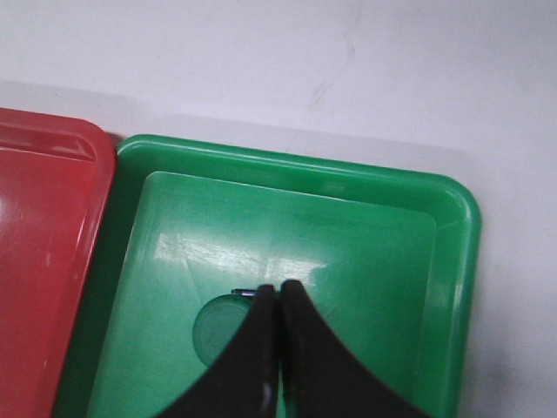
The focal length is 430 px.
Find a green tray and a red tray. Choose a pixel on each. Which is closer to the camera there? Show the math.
Green tray: at (378, 241), depth ≈ 29.0 cm
Red tray: at (57, 158), depth ≈ 33.3 cm
Depths: 29.0 < 33.3
Closer to the camera: green tray
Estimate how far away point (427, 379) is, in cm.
26.0
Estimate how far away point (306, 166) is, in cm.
27.9
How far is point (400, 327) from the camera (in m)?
0.28
